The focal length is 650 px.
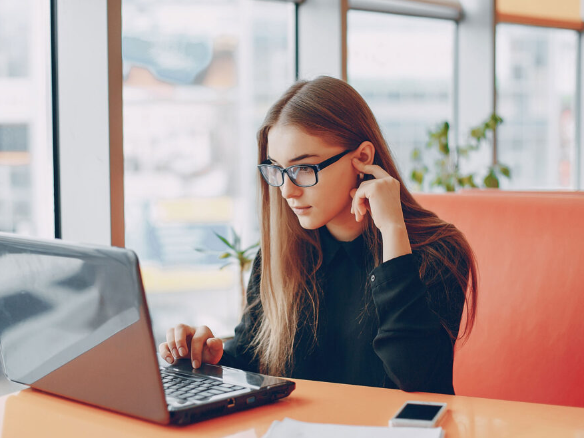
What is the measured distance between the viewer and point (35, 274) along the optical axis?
0.89m

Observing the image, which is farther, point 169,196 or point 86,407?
point 169,196

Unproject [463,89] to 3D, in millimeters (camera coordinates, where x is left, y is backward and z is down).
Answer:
(-1050, -4049, -796)

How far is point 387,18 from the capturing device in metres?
3.70

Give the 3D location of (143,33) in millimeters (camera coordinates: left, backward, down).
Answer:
(614, -2684, -766)

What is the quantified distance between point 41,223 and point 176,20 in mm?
1103

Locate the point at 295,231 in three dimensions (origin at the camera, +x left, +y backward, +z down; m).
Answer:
(-0.01, -1.56, 0.03)

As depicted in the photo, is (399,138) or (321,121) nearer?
(321,121)

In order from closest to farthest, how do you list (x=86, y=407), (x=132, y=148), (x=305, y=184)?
1. (x=86, y=407)
2. (x=305, y=184)
3. (x=132, y=148)

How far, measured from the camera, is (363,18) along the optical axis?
3603 mm

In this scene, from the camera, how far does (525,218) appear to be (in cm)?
160

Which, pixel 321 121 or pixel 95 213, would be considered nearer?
pixel 321 121

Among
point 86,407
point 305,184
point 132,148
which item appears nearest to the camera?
point 86,407

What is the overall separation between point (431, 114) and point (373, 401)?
3158 millimetres

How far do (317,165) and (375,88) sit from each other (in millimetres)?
2370

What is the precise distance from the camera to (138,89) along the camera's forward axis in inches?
107

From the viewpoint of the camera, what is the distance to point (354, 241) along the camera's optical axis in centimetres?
149

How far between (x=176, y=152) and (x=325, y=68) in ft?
2.85

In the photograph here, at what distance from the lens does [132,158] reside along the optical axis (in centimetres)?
279

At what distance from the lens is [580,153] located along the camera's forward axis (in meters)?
4.77

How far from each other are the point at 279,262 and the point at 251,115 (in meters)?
1.81

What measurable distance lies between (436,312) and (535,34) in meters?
3.64

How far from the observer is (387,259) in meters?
1.25
